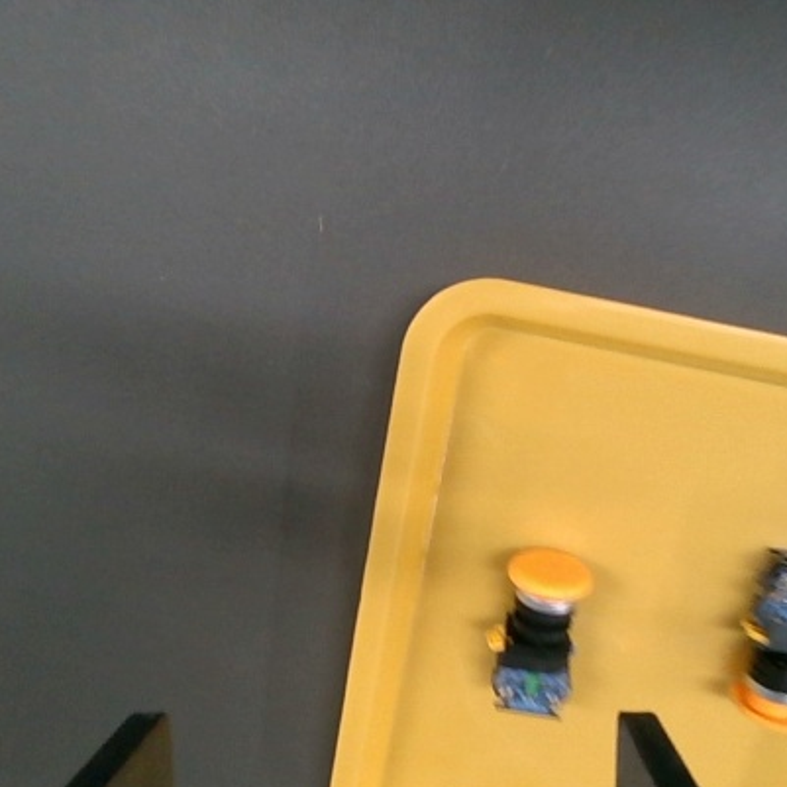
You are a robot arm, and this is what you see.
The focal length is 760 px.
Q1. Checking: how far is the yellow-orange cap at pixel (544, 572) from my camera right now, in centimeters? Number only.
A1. 35

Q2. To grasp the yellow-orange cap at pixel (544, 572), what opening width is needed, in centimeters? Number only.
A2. 4

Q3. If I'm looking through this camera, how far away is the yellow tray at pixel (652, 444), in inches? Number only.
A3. 14

